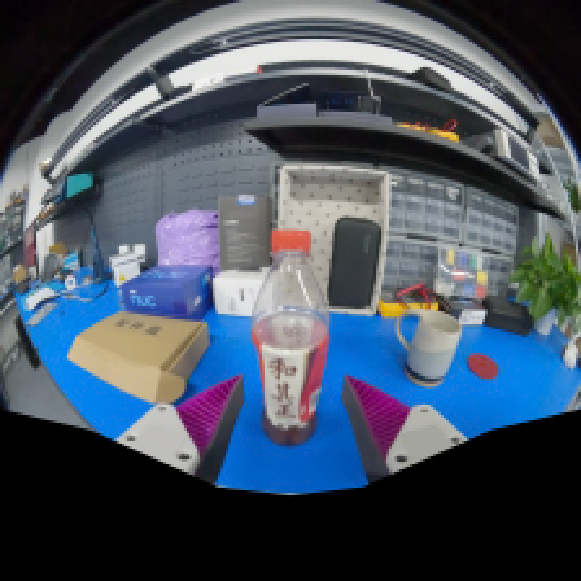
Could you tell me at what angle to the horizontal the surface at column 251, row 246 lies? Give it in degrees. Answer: 88°
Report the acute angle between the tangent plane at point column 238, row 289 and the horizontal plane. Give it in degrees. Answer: 89°
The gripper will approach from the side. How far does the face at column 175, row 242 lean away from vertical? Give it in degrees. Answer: 7°
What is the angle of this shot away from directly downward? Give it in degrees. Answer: 70°
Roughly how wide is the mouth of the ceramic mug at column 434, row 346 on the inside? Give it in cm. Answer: 6.7cm
